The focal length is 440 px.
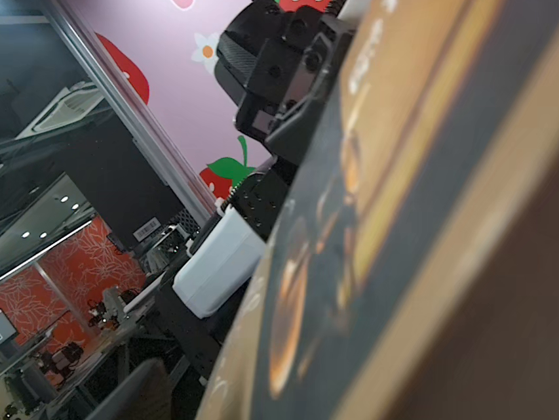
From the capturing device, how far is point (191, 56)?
2.395 ft

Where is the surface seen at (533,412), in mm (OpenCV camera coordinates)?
(28, 20, 48)

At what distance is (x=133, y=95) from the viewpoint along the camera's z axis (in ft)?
2.60

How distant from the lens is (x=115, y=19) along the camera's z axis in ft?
2.47

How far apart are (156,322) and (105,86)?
459mm

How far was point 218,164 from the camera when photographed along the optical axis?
0.79 meters

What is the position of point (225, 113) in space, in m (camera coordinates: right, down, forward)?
(-0.086, -0.156, 0.750)

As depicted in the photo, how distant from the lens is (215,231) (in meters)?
0.37

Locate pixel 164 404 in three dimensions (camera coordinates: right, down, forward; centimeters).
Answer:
(-2.2, 3.6, 10.2)

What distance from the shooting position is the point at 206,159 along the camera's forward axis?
79.5cm

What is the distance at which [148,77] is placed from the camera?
2.531 feet

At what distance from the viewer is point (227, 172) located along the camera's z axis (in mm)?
791

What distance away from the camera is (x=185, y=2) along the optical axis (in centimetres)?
69.8
